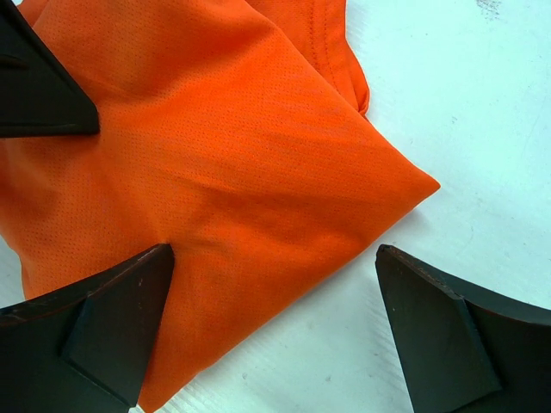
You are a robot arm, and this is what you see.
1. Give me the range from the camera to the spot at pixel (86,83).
5.6 in.
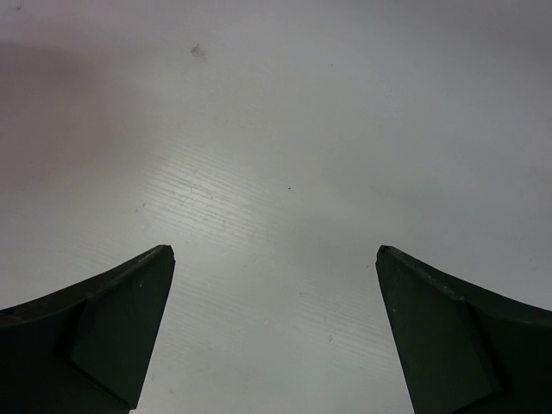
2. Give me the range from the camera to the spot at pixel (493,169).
13.0 in.
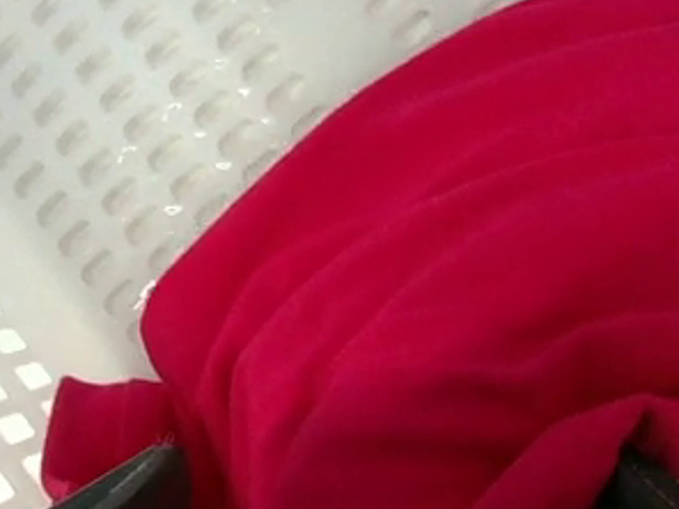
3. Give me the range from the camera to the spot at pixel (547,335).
5.3 in.
